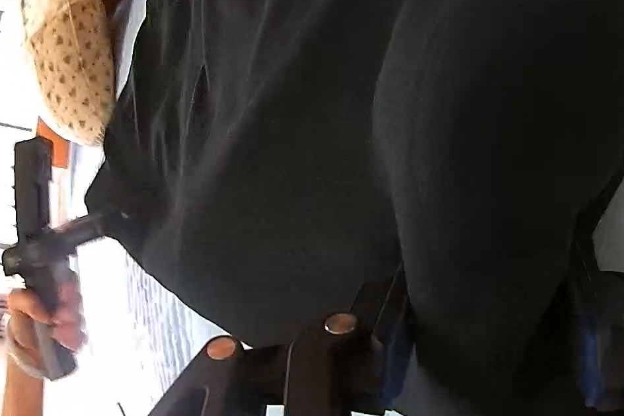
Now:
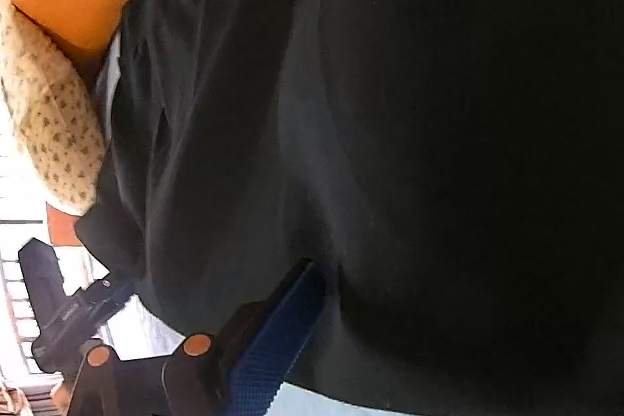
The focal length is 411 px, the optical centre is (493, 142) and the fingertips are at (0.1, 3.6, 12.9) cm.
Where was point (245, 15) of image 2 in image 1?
[334, 7]
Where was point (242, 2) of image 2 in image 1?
out of view
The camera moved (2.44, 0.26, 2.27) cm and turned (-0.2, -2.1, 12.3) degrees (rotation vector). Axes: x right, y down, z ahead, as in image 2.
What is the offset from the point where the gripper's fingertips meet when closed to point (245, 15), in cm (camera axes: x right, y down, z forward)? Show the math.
In image 1: (334, 7)
Lens distortion: too large to triangulate
Depth ~ 16.9 cm
Right of the camera ~ -12.3 cm
Down from the camera ~ -6.3 cm
Offset = (right, down, depth) - fingertips = (-12.3, -6.3, 16.9) - (0.1, 3.6, 12.9) = (-12.4, -9.9, 4.0) cm
Between the fingers? no
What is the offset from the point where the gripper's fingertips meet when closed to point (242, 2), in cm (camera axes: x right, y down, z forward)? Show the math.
In image 1: out of view, so can't triangulate
Depth ~ 17.0 cm
Right of the camera ~ -12.7 cm
Down from the camera ~ -7.0 cm
Offset = (right, down, depth) - fingertips = (-12.7, -7.0, 17.0) - (0.1, 3.6, 12.9) = (-12.8, -10.6, 4.1) cm
Between the fingers? no
